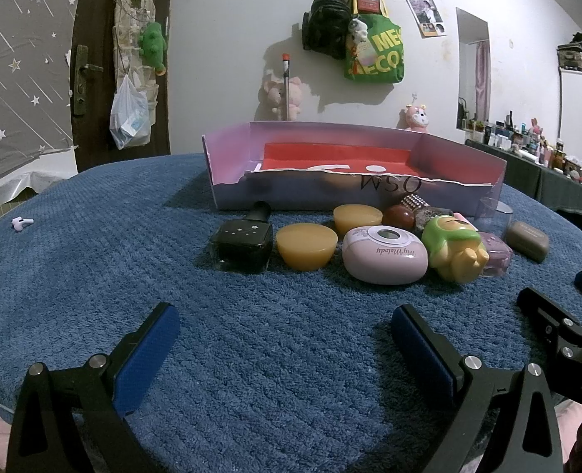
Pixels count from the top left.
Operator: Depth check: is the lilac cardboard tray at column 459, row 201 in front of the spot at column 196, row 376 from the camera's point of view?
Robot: Nope
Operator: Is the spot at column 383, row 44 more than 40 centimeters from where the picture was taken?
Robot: Yep
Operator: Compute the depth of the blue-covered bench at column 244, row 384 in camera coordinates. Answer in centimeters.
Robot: 8.3
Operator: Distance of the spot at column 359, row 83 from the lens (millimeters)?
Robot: 1190
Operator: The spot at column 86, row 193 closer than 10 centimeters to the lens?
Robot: Nope
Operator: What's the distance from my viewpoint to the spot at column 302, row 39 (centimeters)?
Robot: 107.2
